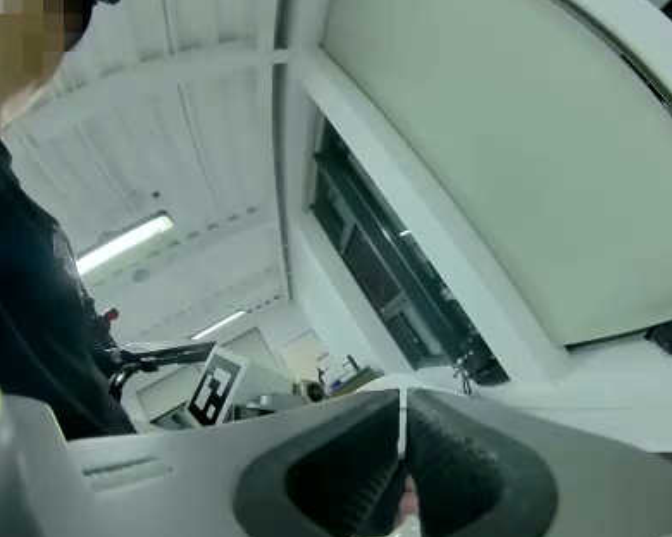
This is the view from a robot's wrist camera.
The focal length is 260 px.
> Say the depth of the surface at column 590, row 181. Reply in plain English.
The estimated depth of the surface at column 590, row 181 from the camera is 42.2 cm.
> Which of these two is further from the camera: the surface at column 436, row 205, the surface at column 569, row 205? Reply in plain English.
Of the surface at column 436, row 205 and the surface at column 569, row 205, the one sitting further away is the surface at column 436, row 205.
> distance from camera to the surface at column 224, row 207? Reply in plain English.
The surface at column 224, row 207 appears at a camera distance of 260.3 cm.
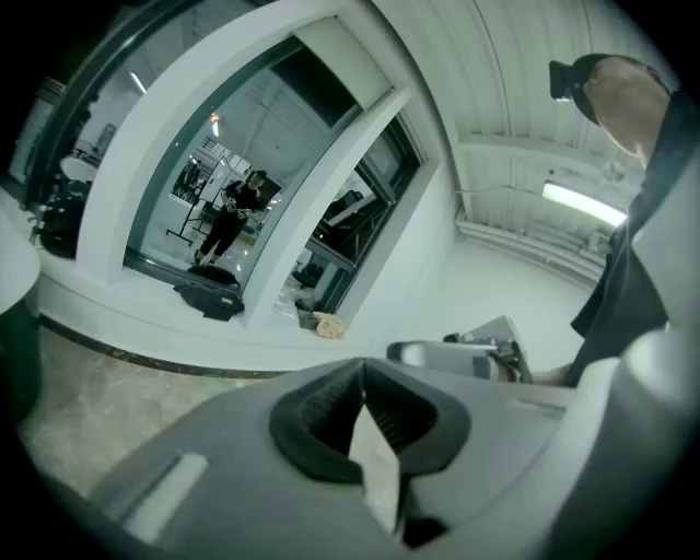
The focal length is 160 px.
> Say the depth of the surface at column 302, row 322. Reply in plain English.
The estimated depth of the surface at column 302, row 322 from the camera is 118.9 cm.
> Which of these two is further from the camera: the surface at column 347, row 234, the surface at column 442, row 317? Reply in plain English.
Of the surface at column 347, row 234 and the surface at column 442, row 317, the one sitting further away is the surface at column 442, row 317.
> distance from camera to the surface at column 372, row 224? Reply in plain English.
The surface at column 372, row 224 appears at a camera distance of 155.0 cm.
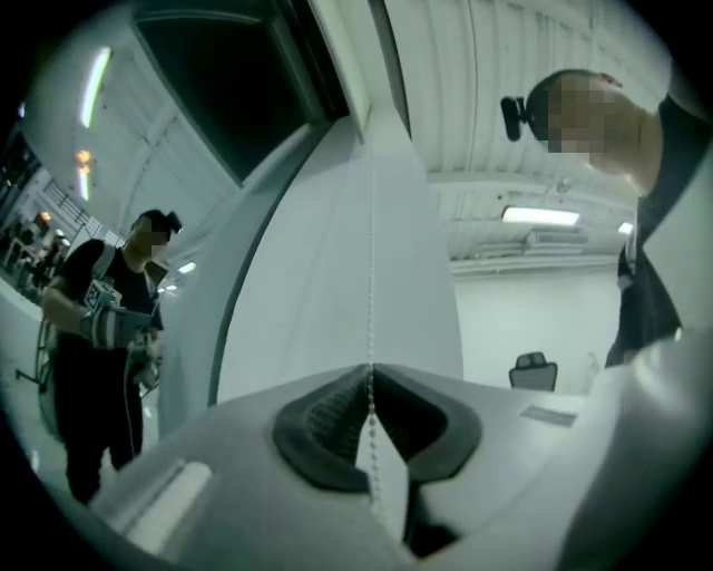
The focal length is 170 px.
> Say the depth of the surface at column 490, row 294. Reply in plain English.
The estimated depth of the surface at column 490, row 294 from the camera is 217.0 cm.
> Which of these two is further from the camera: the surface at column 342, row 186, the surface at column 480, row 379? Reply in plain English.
Of the surface at column 342, row 186 and the surface at column 480, row 379, the one sitting further away is the surface at column 480, row 379.
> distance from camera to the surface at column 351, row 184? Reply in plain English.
The surface at column 351, row 184 appears at a camera distance of 32.1 cm.
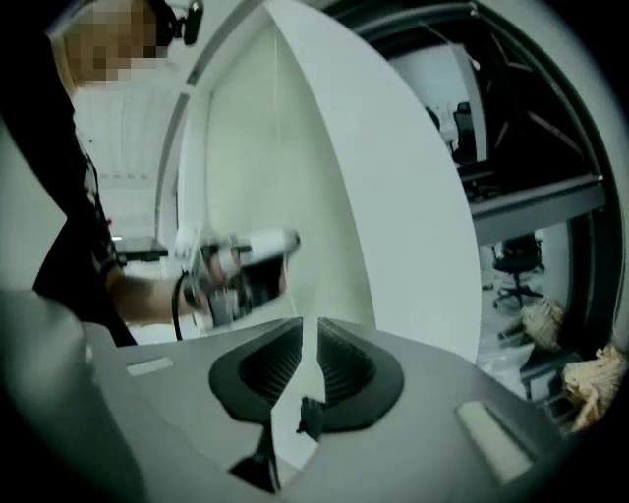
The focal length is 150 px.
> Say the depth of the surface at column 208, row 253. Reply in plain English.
The estimated depth of the surface at column 208, row 253 from the camera is 17.8 cm.
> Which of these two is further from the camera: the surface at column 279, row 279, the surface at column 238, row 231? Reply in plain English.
Of the surface at column 279, row 279 and the surface at column 238, row 231, the one sitting further away is the surface at column 238, row 231.
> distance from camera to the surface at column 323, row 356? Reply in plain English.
The surface at column 323, row 356 appears at a camera distance of 9.0 cm.
